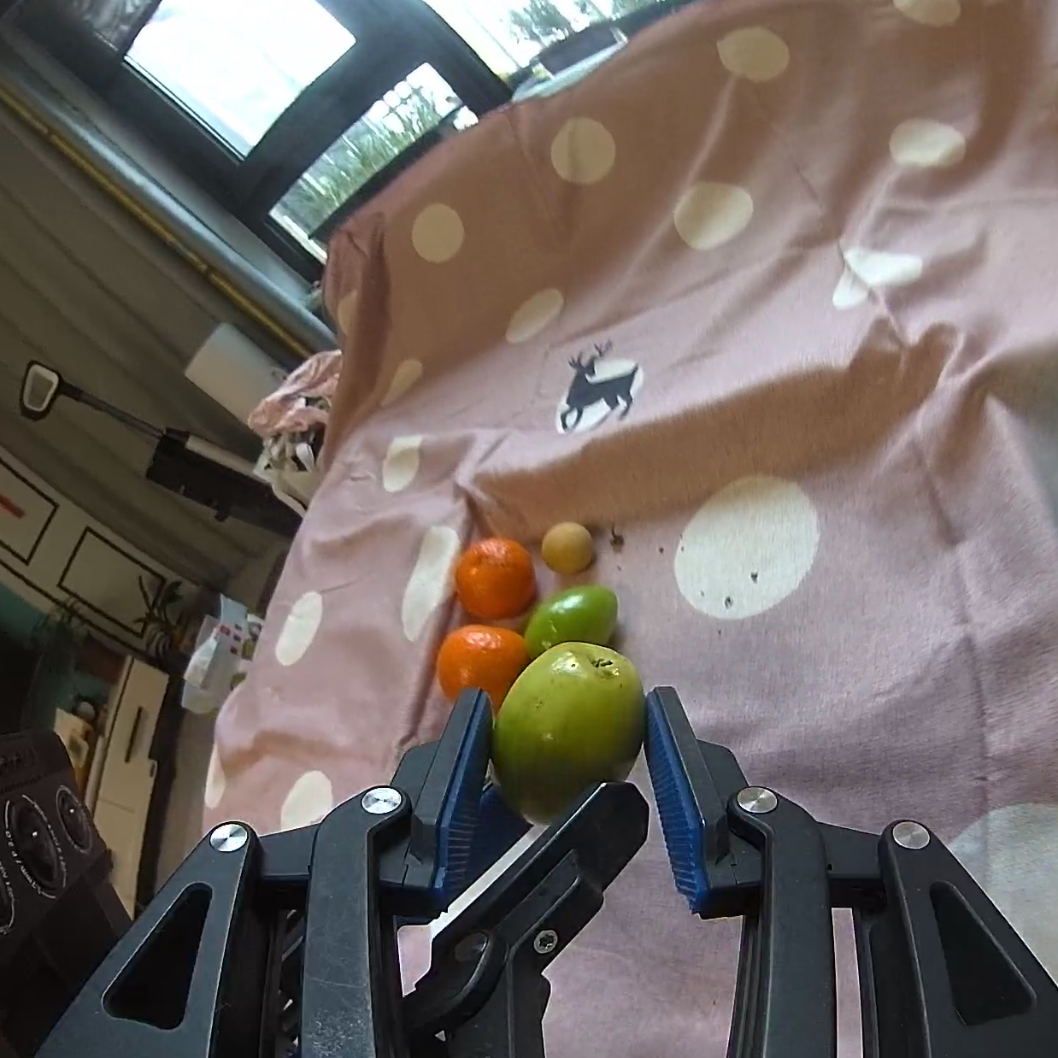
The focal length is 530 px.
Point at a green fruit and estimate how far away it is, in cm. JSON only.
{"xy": [583, 614], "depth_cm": 22.5}
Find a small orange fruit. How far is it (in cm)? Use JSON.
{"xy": [493, 576], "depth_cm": 26.3}
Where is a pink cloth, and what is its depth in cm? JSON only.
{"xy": [839, 221], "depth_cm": 27.5}
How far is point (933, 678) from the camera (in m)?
0.135
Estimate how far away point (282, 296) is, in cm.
95.3
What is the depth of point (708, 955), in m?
0.139
